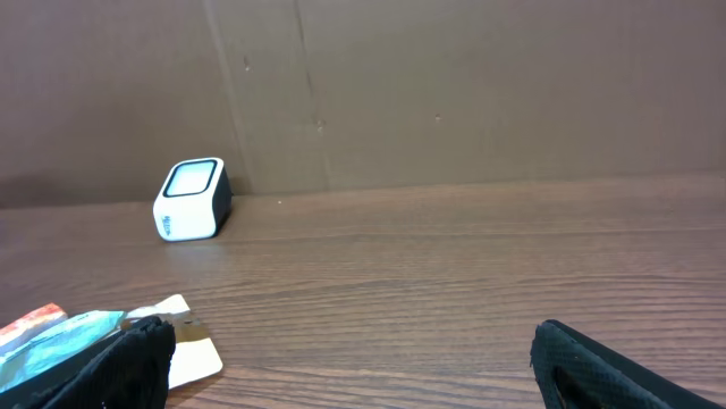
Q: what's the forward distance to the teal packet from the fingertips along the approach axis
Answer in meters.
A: 0.162 m
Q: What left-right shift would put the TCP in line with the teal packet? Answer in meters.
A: 0.253 m to the left
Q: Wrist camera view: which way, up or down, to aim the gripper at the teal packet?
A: Down
